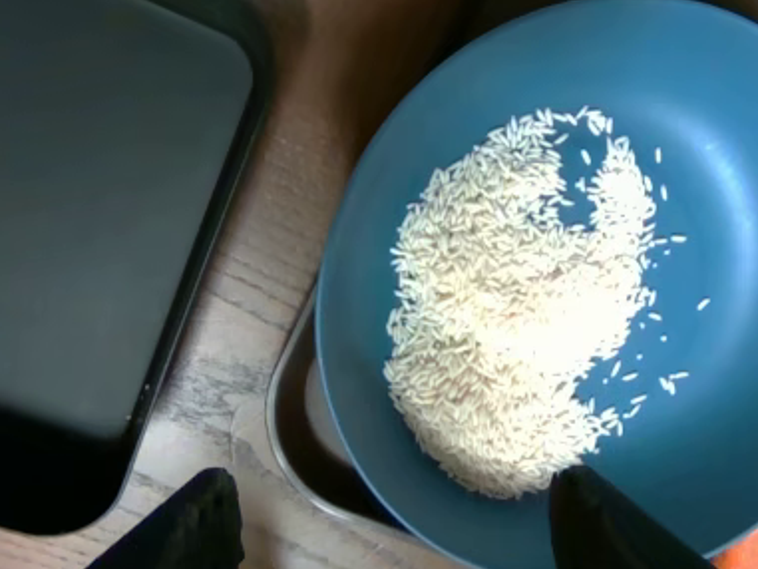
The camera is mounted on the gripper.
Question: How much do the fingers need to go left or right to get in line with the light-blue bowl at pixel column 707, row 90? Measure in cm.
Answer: 11.0 cm to the right.

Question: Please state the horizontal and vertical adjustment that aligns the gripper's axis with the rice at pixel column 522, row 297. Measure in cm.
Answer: 4.9 cm to the right, then 4.6 cm down.

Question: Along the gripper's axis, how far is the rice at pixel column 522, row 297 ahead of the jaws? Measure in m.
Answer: 0.149 m.

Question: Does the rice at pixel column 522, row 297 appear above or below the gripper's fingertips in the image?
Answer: Above.

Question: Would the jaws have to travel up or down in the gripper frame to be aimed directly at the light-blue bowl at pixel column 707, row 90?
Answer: Up.

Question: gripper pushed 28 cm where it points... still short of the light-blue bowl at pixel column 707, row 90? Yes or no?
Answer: No.

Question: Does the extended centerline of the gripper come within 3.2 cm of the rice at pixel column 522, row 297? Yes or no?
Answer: No.

